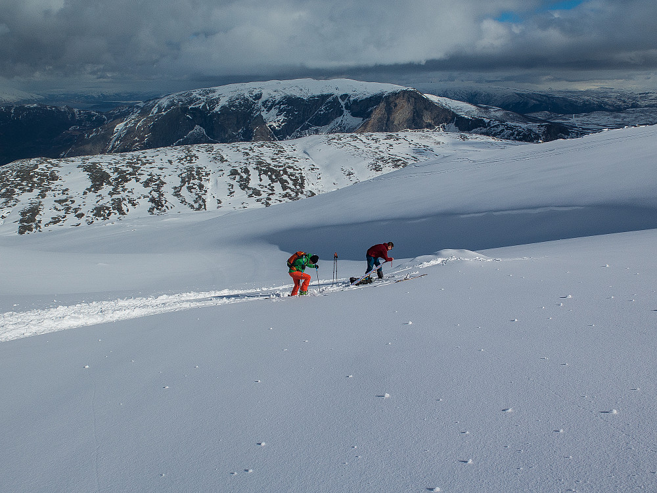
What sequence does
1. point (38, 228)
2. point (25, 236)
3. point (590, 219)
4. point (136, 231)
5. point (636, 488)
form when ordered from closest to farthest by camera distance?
point (636, 488), point (590, 219), point (136, 231), point (25, 236), point (38, 228)

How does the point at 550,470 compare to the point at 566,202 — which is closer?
the point at 550,470

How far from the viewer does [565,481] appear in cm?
293

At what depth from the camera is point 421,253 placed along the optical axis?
20.4 m

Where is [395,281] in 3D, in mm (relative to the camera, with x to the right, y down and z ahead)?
(1773, 935, 11547)

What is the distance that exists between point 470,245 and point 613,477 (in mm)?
17852

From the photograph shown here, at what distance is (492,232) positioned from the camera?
67.3 feet

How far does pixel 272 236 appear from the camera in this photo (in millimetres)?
26844

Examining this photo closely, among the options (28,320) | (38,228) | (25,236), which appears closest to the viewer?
(28,320)

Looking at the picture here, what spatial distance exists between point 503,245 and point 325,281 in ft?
29.7

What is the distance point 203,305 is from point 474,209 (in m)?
16.8

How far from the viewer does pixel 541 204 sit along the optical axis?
69.8ft

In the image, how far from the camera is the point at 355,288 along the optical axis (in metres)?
11.6

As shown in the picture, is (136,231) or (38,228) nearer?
(136,231)

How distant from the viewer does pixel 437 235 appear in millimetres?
21781

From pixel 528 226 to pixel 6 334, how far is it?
765 inches

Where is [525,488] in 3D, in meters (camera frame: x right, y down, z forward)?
(1.32, 1.62, 2.92)

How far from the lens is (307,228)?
2703 centimetres

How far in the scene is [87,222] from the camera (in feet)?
243

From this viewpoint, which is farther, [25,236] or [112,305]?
[25,236]

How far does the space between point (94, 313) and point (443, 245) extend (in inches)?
601

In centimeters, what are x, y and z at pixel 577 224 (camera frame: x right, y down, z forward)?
(1086, -96, 1892)

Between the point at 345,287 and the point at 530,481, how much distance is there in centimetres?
949
